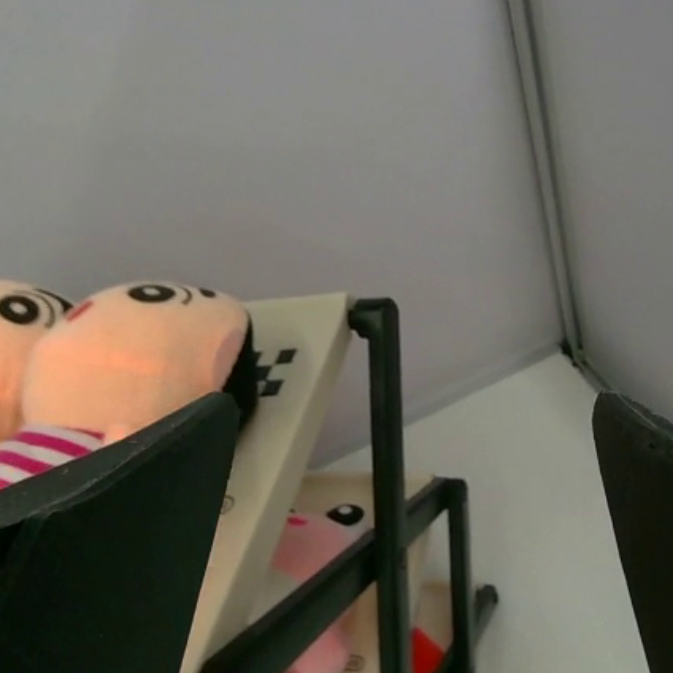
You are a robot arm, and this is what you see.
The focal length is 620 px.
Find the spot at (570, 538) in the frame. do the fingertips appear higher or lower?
In the frame, the fingertips appear higher than the spot at (570, 538).
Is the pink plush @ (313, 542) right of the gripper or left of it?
Going by the photo, left.
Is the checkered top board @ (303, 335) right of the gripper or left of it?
Going by the photo, left.
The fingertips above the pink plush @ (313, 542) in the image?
Yes.
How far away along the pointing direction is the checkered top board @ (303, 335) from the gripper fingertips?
Still 15.4cm.
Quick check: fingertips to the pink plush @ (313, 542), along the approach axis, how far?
Looks like 7.3cm.
